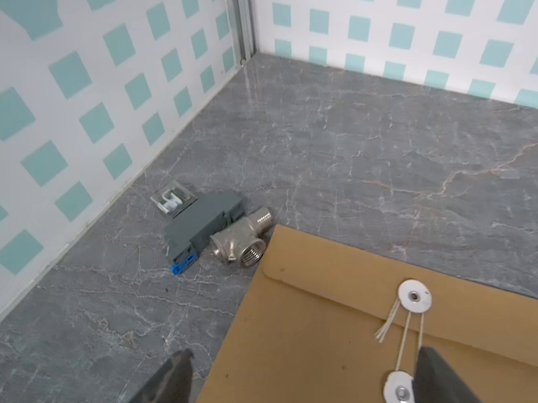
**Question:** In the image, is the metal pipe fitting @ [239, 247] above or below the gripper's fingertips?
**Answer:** above

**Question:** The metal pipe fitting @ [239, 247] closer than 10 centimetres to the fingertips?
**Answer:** no

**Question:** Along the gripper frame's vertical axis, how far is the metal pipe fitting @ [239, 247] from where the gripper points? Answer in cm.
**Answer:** 6 centimetres down

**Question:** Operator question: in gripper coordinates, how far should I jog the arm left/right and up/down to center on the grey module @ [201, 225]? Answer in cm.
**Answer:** 8 centimetres to the left, then 5 centimetres down

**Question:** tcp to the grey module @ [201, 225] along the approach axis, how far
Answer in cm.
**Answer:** 15 centimetres

